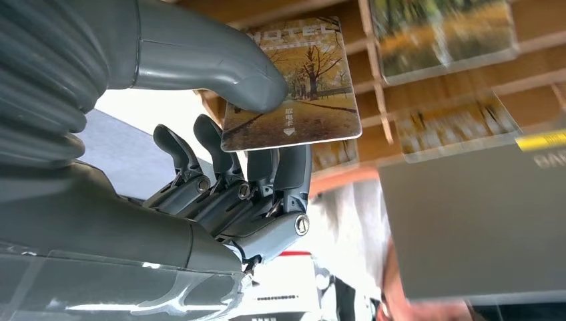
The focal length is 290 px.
The camera is separated from pixel (x=443, y=232) by 25.0 centimetres.
The camera is separated from pixel (x=556, y=190) by 23.4 centimetres.
The camera is separated from pixel (x=470, y=283) by 22.5 centimetres.
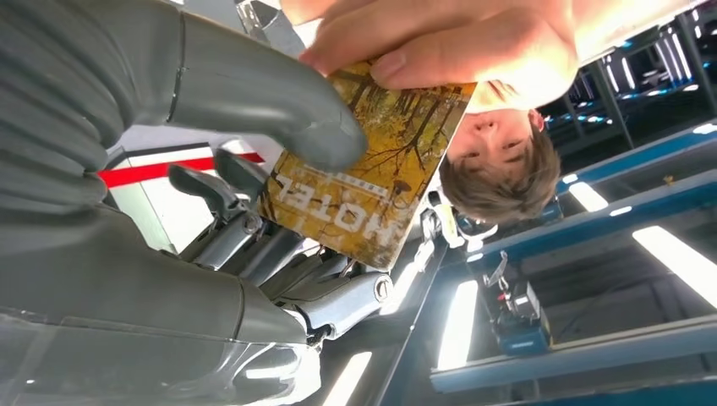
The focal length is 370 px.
The camera is separated from pixel (x=309, y=18) by 52.0 centimetres.
